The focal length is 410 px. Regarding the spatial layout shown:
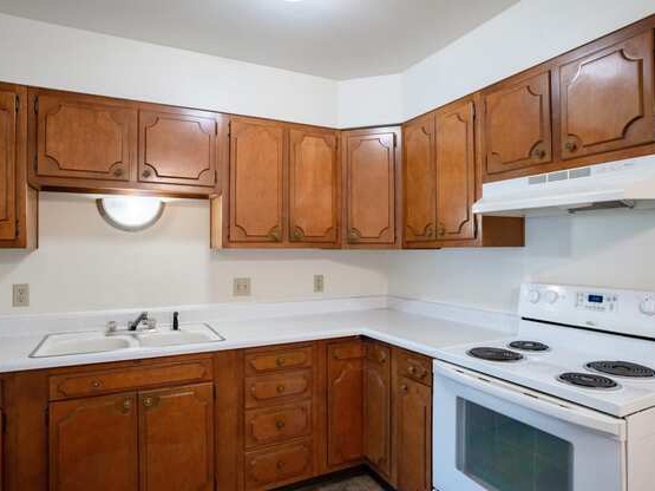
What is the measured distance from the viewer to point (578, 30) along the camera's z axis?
5.35 feet

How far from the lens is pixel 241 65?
7.98 feet

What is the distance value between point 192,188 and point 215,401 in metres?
1.13

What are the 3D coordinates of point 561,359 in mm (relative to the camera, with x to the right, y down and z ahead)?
(928, 452, 1640)

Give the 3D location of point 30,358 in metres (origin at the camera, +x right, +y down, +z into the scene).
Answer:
(-1.23, 0.46, 1.66)

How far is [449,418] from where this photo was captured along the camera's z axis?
68.3 inches

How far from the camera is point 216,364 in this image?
2002 millimetres

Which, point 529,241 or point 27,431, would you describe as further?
point 529,241

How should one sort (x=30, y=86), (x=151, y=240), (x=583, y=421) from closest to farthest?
(x=583, y=421)
(x=30, y=86)
(x=151, y=240)

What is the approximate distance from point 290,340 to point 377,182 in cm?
113

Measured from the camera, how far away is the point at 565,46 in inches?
65.9

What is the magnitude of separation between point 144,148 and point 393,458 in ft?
6.82

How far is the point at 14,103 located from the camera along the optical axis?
1.89m

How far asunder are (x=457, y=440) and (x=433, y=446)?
0.57ft

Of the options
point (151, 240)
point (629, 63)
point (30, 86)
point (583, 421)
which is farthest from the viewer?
point (151, 240)

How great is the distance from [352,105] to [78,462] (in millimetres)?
2424

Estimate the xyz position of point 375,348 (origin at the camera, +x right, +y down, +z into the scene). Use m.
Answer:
(0.27, 0.57, 2.27)

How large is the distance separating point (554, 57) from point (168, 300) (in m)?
2.31

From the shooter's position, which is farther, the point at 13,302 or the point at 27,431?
the point at 13,302

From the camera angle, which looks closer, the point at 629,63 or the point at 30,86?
the point at 629,63

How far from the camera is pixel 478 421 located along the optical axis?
1635 millimetres

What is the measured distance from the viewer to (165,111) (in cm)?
220

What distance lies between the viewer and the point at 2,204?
6.09 feet
